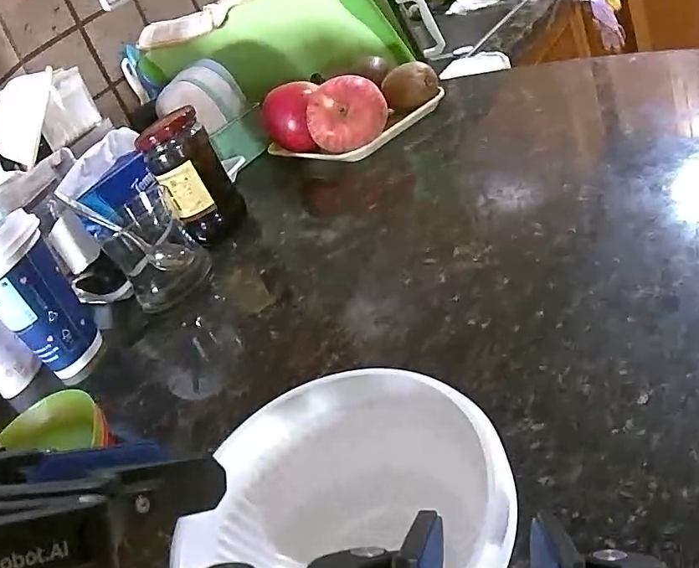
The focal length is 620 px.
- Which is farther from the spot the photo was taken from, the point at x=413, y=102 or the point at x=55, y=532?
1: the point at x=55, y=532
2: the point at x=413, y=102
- 2
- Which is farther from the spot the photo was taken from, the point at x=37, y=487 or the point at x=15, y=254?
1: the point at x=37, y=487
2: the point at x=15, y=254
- 2
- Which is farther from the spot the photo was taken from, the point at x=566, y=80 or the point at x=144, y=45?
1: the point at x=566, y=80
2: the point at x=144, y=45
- 2
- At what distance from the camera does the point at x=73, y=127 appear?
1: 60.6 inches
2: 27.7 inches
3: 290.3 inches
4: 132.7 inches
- 2
